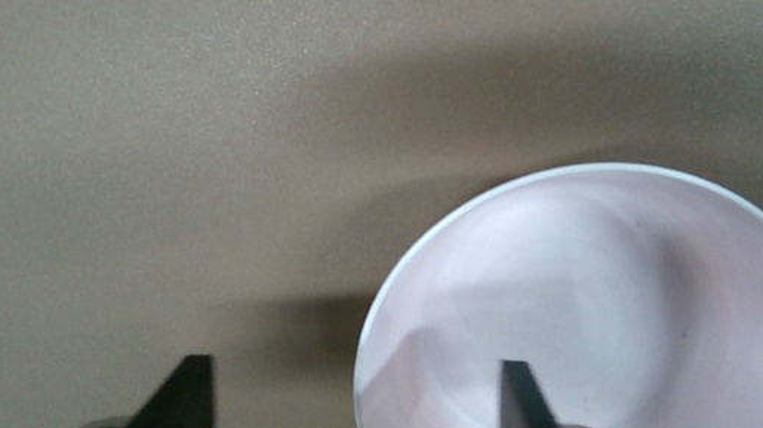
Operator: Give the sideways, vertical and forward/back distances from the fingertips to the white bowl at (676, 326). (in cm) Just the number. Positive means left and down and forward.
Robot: (-10.1, -1.5, +1.9)
